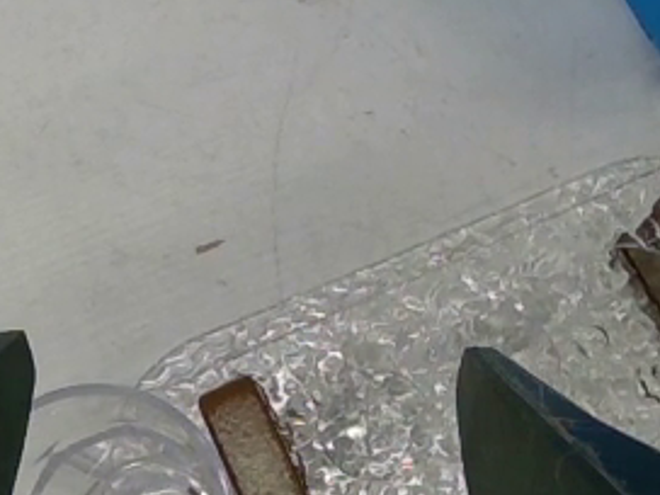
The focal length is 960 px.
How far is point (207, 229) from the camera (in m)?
0.395
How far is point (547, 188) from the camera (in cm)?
39.4
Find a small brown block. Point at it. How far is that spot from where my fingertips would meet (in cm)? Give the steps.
Where the fingertips would meet: at (239, 363), depth ~ 14.9 cm
Small brown block: at (236, 411), depth ~ 28.8 cm
Ahead = object depth - fingertip depth = 28.8 - 14.9 = 13.9 cm
Right of the fingertips ~ -0.6 cm
Down from the fingertips ~ 3.0 cm
Straight-line distance = sqrt(ahead**2 + right**2 + down**2) = sqrt(13.9**2 + (-0.6)**2 + 3.0**2) = 14.2 cm
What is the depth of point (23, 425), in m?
0.148
